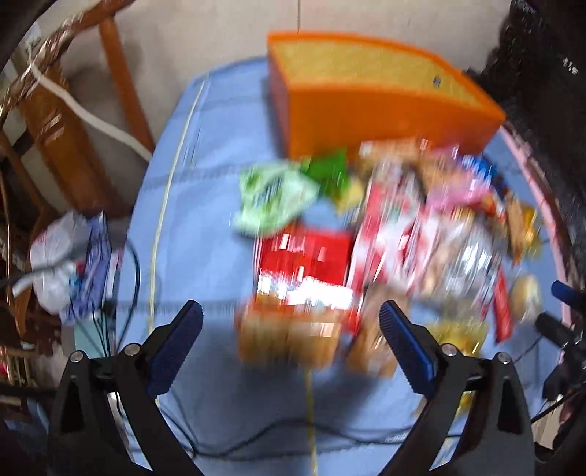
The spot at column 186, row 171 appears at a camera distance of 25.4 cm.
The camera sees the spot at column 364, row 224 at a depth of 17.1 cm.
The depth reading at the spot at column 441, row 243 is 17.1 cm.
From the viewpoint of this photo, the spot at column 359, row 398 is 15.8 cm away.
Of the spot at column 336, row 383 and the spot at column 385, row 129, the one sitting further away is the spot at column 385, row 129.
